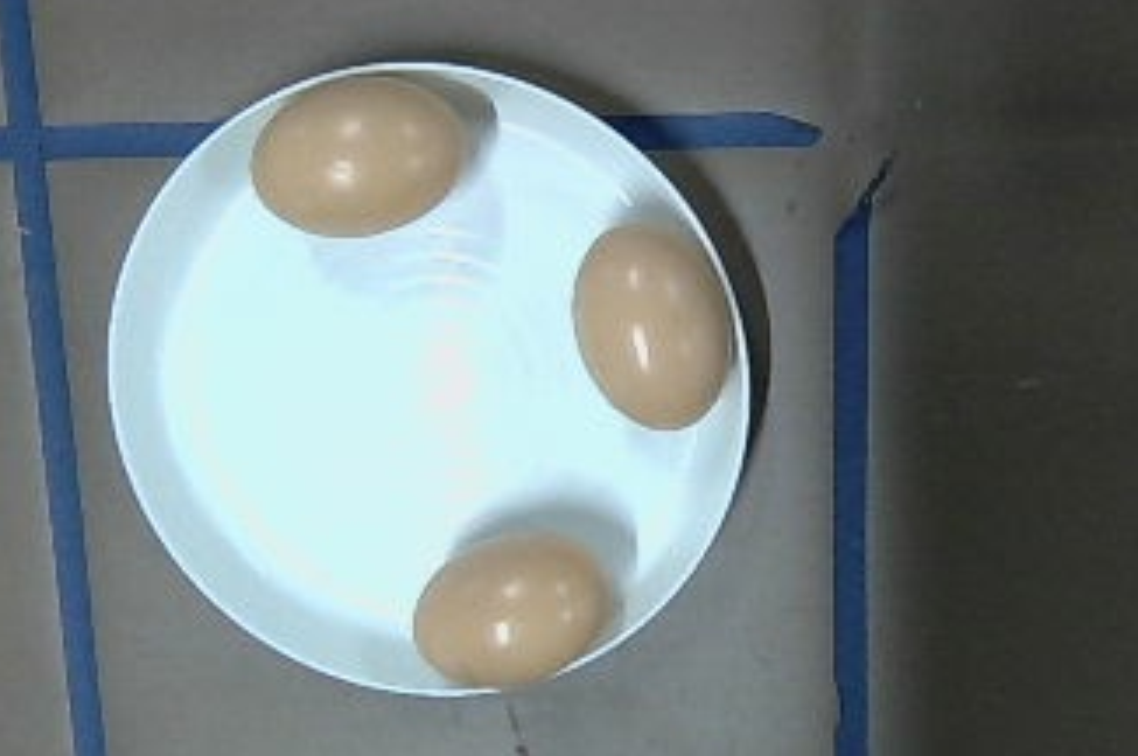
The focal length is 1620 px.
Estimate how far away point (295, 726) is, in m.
0.50
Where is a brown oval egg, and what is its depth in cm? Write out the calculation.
Pixel: (355, 155)
Edge pixels: (253, 157), (463, 157)
Size in pixels = 463 - 253 = 210 px
True size ~ 5.6 cm
Depth = focal length * true size / size in pixels = 1620 * 5.6 / 210 = 43.2 cm
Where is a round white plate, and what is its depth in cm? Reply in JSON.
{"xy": [341, 414], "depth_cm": 47.5}
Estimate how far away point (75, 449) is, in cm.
48.9
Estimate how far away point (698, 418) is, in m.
0.45
